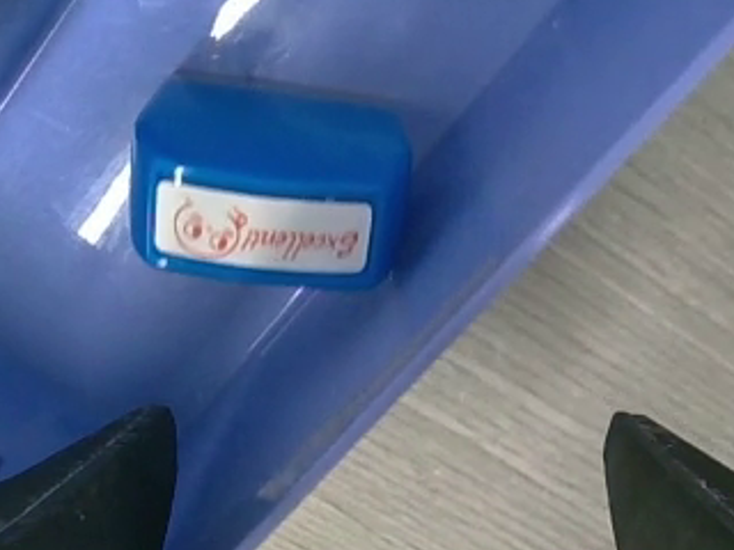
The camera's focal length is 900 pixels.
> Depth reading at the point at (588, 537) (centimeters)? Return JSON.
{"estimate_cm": 20.6}
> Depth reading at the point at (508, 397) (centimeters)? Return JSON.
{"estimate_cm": 19.4}
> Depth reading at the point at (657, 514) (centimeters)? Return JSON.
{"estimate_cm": 11.8}
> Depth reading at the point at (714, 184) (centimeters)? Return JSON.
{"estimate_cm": 17.9}
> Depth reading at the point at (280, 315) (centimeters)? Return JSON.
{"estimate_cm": 18.6}
